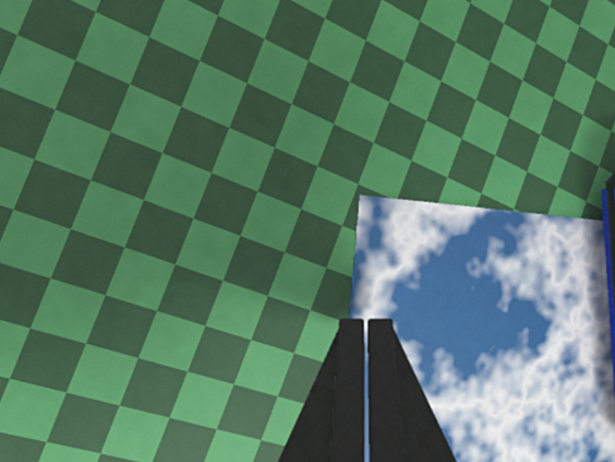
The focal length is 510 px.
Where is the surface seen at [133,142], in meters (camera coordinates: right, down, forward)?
(-0.035, -0.018, 0.108)

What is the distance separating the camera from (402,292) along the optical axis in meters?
0.12

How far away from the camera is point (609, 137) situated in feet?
0.44

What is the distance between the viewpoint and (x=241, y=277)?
11.3 cm

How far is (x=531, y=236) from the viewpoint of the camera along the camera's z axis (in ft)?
0.42

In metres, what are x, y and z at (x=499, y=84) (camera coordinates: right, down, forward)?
(0.048, -0.036, 0.125)

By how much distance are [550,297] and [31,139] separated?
0.12 m

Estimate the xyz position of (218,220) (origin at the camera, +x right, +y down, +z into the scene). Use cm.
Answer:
(-1.9, -0.2, 11.2)

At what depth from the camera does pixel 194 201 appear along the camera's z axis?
0.363 ft

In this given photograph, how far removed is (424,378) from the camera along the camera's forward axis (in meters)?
0.12

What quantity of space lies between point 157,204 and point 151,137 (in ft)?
0.04

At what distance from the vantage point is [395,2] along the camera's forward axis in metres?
0.12

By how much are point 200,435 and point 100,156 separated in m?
0.06

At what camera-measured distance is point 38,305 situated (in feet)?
0.35

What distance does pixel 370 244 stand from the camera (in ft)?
0.39

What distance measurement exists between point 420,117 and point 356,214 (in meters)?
0.03
